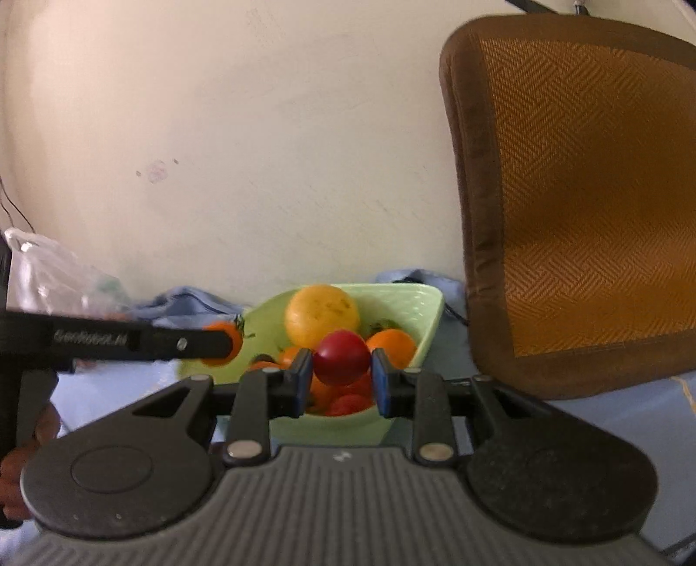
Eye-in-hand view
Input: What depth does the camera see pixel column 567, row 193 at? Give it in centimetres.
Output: 22.5
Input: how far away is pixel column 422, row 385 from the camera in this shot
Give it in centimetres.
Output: 8.8
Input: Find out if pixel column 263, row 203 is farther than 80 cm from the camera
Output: No.
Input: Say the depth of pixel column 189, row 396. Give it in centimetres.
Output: 7.6
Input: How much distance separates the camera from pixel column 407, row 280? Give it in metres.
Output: 0.314
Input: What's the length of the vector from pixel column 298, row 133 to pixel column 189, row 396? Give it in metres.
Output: 0.282
